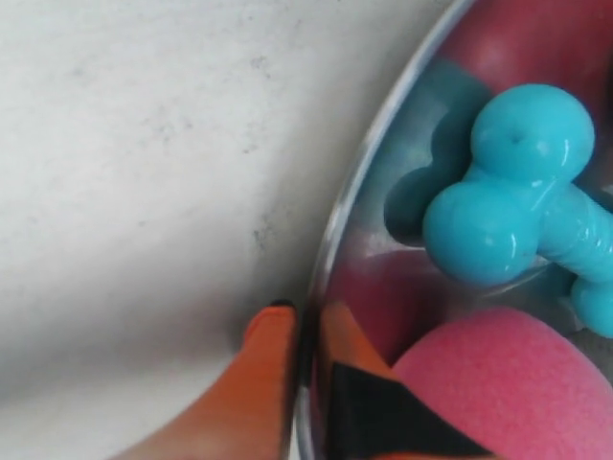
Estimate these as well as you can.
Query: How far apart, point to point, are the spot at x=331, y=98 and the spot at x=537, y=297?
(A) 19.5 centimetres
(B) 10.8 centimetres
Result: B
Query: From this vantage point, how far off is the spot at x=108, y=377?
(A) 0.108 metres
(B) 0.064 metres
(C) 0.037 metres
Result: A
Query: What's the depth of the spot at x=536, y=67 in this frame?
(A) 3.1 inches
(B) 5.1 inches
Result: B
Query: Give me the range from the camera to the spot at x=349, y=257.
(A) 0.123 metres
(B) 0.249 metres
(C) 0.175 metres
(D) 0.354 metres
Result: A
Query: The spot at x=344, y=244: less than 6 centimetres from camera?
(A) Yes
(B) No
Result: B
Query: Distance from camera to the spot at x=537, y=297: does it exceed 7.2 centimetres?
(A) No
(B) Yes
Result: B
